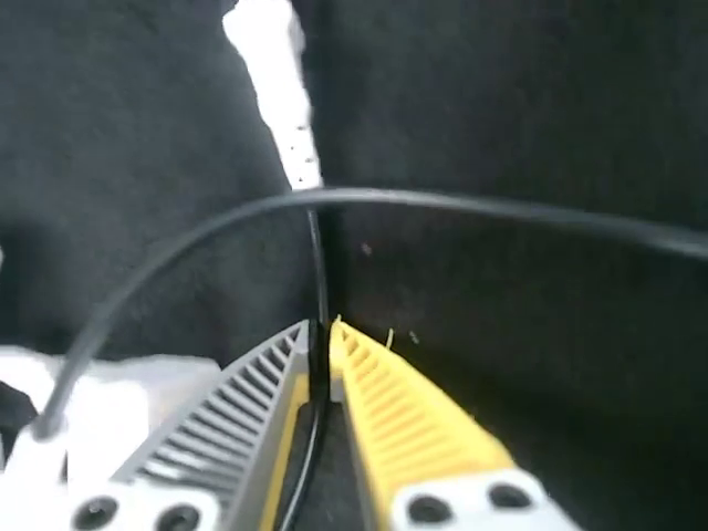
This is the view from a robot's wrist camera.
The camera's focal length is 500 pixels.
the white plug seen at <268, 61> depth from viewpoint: 109 millimeters
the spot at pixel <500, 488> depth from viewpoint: 74 millimeters
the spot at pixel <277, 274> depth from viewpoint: 124 millimeters
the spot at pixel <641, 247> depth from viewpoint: 108 millimeters
